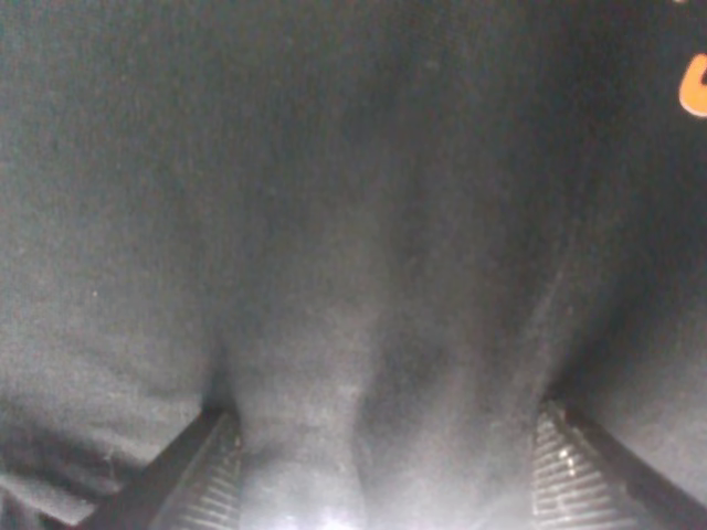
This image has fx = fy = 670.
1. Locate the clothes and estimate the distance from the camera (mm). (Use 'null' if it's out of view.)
column 365, row 221, 116 mm
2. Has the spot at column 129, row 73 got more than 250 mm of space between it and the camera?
no
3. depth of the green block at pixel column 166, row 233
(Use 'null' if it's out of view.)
null
